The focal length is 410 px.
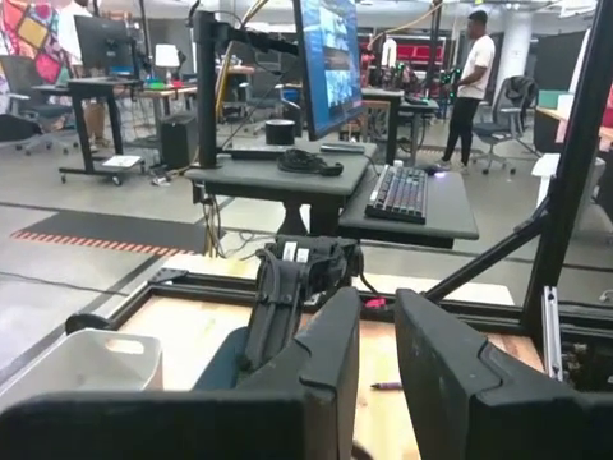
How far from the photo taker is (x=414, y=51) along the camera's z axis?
481.3cm

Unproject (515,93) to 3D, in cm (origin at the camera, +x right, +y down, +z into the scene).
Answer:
(241.1, -157.2, 458.4)

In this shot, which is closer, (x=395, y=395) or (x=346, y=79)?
(x=395, y=395)

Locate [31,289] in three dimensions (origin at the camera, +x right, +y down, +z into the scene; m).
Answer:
(-1.560, 0.339, 2.467)

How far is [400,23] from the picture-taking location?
4.912m

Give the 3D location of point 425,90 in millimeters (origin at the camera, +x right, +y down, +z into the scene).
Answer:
(1341, -1567, 4545)

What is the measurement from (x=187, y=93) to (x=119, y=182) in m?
1.444

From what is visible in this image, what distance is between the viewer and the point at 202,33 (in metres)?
1.066

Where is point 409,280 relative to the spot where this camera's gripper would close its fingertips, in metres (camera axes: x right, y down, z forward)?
(0.209, 0.092, 0.791)

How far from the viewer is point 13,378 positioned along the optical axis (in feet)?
5.955

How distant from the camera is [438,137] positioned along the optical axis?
4.923 metres

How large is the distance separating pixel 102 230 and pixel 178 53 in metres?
2.673

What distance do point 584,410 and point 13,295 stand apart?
9.492 feet

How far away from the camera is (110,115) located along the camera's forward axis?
448.2 cm

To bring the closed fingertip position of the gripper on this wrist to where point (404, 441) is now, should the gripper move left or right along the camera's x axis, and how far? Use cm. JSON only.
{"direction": "right", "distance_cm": 10.7}

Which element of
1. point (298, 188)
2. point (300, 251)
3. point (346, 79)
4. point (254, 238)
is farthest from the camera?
point (254, 238)

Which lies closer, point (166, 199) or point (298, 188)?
point (298, 188)

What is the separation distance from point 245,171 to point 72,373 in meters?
0.682

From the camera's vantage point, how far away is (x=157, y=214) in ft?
11.538

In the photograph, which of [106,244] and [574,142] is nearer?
[574,142]

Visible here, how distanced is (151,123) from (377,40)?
2994 millimetres

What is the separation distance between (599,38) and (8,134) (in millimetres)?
6216

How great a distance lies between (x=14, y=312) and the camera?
2.257 meters

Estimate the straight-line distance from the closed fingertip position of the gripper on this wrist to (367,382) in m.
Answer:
0.561

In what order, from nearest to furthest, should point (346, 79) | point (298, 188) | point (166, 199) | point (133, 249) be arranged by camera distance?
1. point (298, 188)
2. point (346, 79)
3. point (133, 249)
4. point (166, 199)

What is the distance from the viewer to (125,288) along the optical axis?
97.80 inches

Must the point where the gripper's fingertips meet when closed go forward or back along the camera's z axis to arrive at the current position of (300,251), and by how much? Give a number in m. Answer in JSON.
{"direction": "forward", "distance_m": 0.347}
